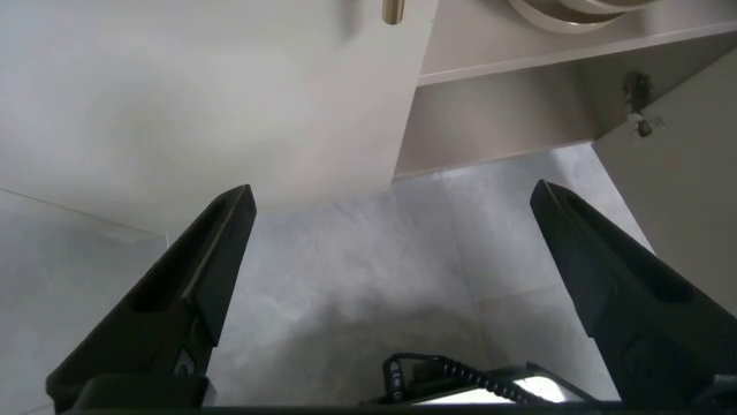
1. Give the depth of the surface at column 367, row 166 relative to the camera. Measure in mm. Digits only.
505
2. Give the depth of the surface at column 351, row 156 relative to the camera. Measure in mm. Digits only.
453
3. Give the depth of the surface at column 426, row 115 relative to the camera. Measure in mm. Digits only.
613
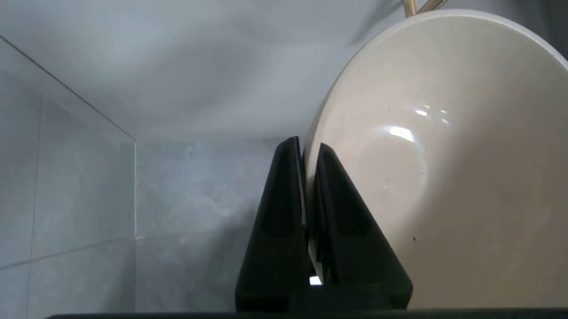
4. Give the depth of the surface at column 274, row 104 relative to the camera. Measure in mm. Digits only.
470
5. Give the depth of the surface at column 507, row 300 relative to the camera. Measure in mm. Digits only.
130
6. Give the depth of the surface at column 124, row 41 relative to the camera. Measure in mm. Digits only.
257
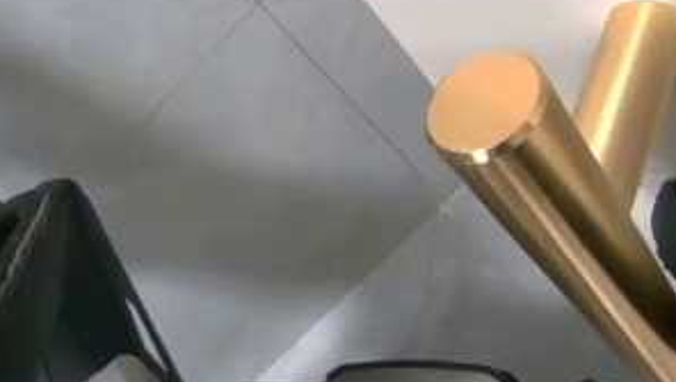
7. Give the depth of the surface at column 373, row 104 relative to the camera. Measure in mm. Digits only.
765
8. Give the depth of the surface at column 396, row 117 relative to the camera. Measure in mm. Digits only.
787
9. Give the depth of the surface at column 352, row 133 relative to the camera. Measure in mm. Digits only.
781
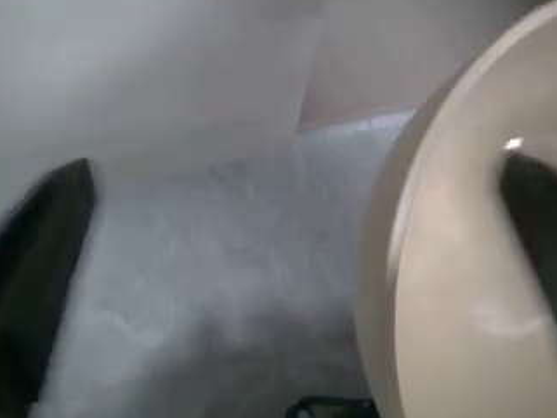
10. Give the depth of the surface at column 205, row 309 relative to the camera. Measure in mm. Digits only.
701
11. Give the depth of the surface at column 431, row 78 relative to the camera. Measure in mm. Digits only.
599
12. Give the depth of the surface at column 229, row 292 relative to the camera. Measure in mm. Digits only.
706
